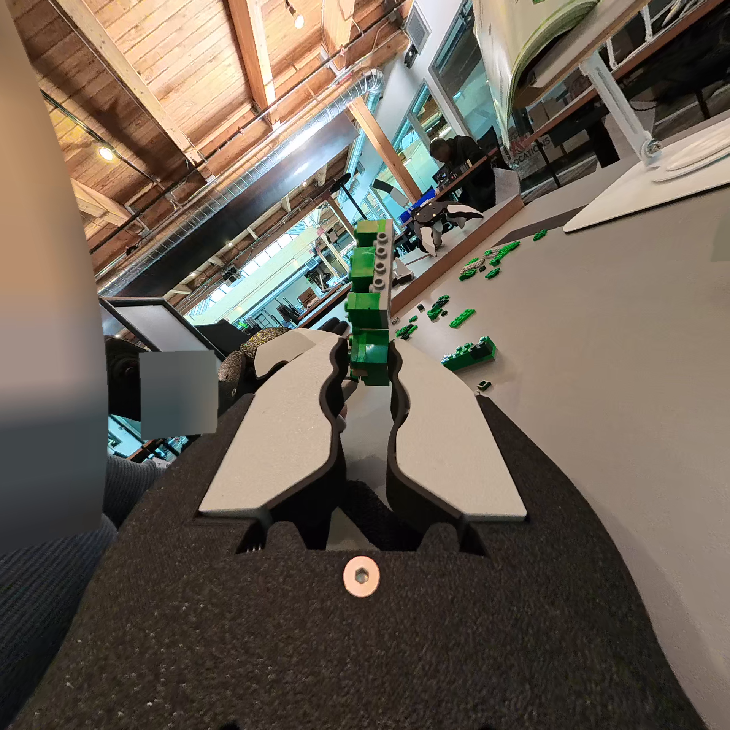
Note to self: check how much farther the spot at (387,49) is from the camera than the spot at (454,295).
Answer: The depth gap between the spot at (454,295) and the farther spot at (387,49) is 4.12 metres.
Note to self: check how much farther the spot at (382,34) is from the camera than the spot at (698,113).
Answer: The depth gap between the spot at (698,113) and the farther spot at (382,34) is 2.20 metres.
Note to self: check how much farther the spot at (421,24) is from the camera than the spot at (264,335).
Answer: The depth gap between the spot at (264,335) and the farther spot at (421,24) is 4.13 metres.
Find the distance between the spot at (395,163) and the camera.
Answer: The distance from the camera to the spot at (395,163) is 4.93 metres.
How far is it from the spot at (421,24) over to the spot at (395,163)?
Answer: Measured point to point, the spot at (421,24) and the spot at (395,163) are 1.72 metres apart.
Any idea how far the spot at (387,49) is from the spot at (382,34)?
Answer: Measured in 3D, the distance from the spot at (387,49) to the spot at (382,34) is 0.20 metres.
